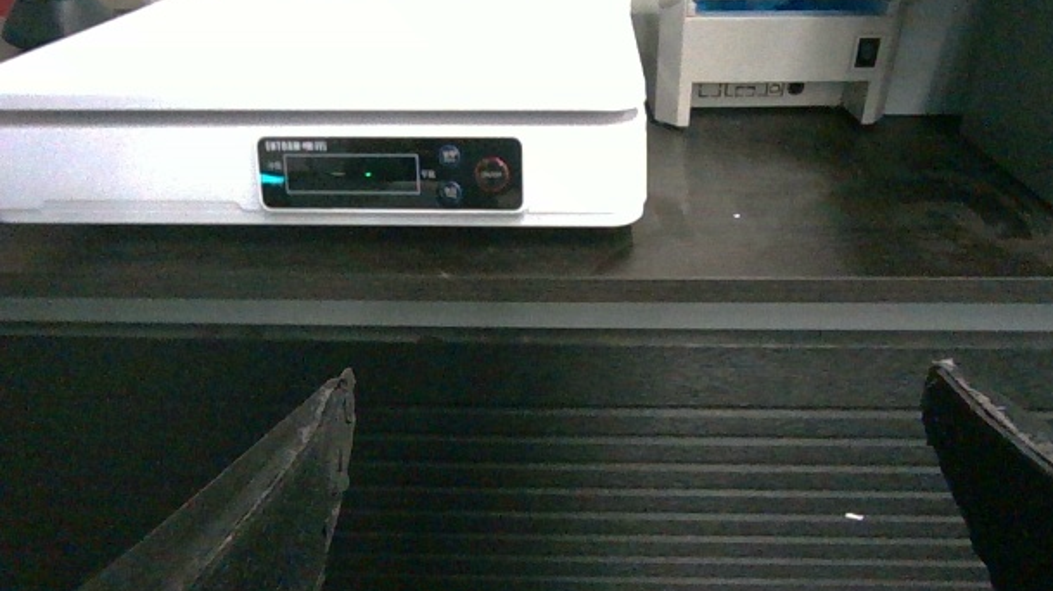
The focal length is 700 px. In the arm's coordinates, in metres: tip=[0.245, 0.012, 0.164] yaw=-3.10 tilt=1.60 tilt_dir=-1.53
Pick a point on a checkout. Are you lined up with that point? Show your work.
Checkout: pixel (813, 227)
Where the gripper would land if it went straight down: below the image
Error right in the image: about 0.129 m
Error up in the image: about 0.278 m
Image right, in the arm's axes = (cos(yaw), sin(yaw)) = (cos(-3.10), sin(-3.10)) = (-0.999, -0.042)
Image up, in the arm's axes = (-sin(yaw), cos(yaw)) = (0.042, -0.999)
Move = error right * image right + error up * image up = 0.129 * (-0.999, -0.042) + 0.278 * (0.042, -0.999) = (-0.117, -0.283) m
Target = tip + move = (0.245, 0.012) + (-0.117, -0.283) = (0.128, -0.271) m
Distance to move = sqrt((-0.117)^2 + (-0.283)^2) = 0.306 m
Lined up (within 0.02 m)? 0.306 >= 0.02, so no
